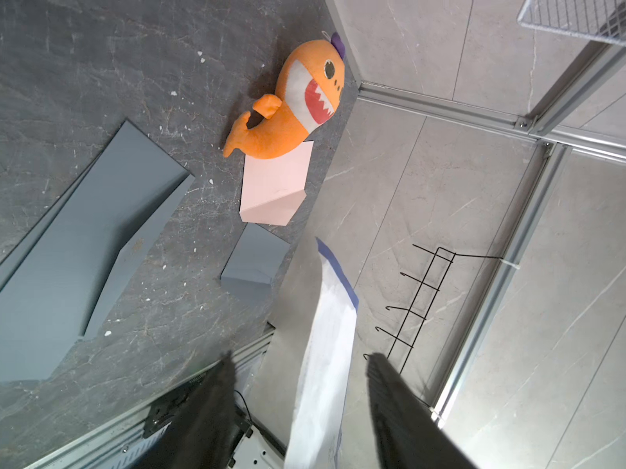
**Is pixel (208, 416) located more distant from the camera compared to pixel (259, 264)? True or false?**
False

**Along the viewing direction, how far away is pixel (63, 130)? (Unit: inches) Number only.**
8.3

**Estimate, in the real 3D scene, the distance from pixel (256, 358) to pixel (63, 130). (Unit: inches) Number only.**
29.5

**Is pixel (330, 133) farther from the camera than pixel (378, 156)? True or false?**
False

